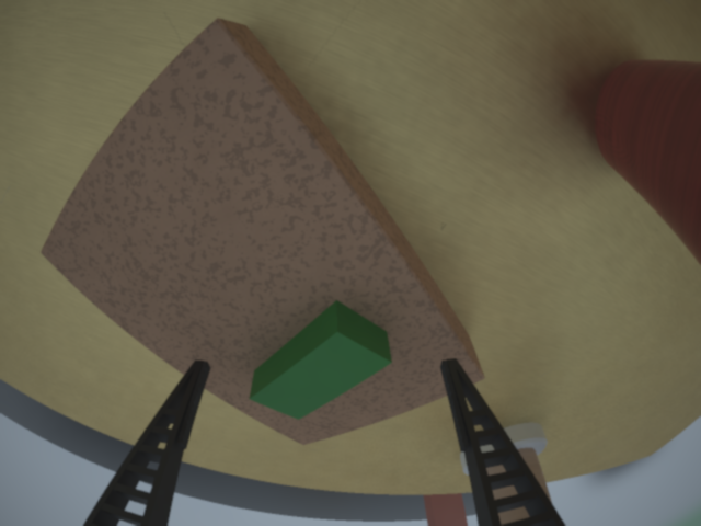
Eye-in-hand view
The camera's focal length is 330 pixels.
what is distance between the block at x=321, y=363 and point x=570, y=242
A. 217mm
B. 78mm
C. 362mm
D. 131mm
Answer:
D
what is distance between the box at x=250, y=238 and point x=379, y=174
A. 76mm
B. 109mm
C. 53mm
Answer:
C
what is distance between point x=268, y=442 and point x=661, y=382
A. 1291mm
B. 455mm
C. 766mm
D. 2176mm
Answer:
B
what is distance between point x=691, y=324 and point x=532, y=414
A. 196mm
B. 383mm
Answer:
A
Which is closer to where the photo was taken from, point x=517, y=299 or the block at x=321, y=363?
A. point x=517, y=299
B. the block at x=321, y=363
Answer:
B
What is the distance between the camera and the box at x=250, y=238?
A. 63mm
B. 98mm
Answer:
B
